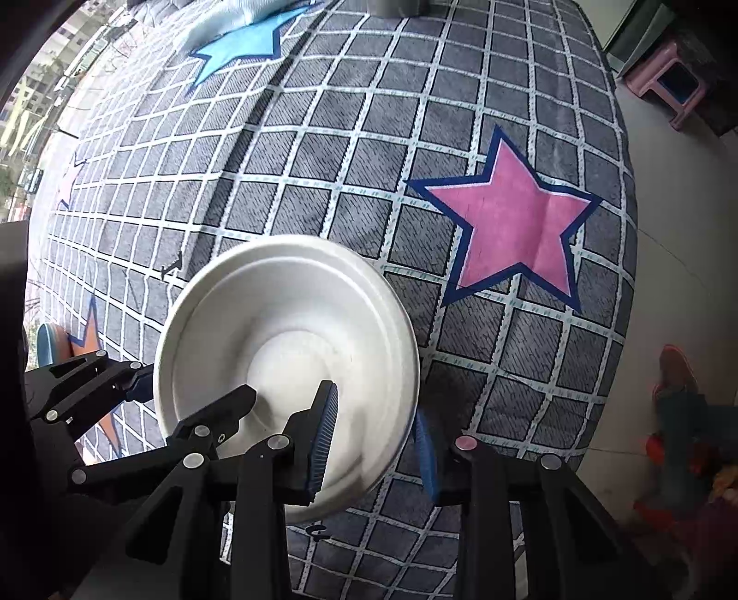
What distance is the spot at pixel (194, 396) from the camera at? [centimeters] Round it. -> around 13 cm
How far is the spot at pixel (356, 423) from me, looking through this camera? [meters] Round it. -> around 0.13 m
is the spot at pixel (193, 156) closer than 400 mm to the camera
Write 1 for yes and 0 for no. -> 1
